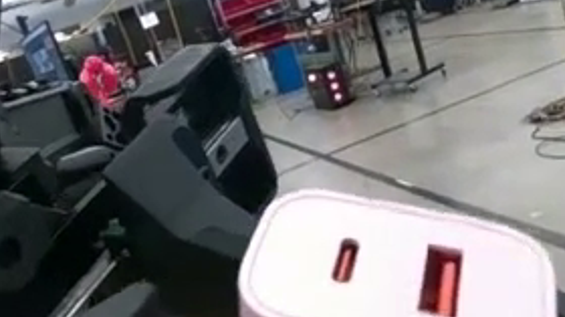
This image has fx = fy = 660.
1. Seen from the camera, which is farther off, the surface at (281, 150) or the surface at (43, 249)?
surface at (281, 150)
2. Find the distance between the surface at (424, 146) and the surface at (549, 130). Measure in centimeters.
88
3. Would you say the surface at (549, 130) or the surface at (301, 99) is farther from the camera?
surface at (301, 99)
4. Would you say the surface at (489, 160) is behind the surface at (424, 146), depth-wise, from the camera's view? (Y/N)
N.
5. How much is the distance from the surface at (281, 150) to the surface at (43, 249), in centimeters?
561
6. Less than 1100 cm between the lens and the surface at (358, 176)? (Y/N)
Y.
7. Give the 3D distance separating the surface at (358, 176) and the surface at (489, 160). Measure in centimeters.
88
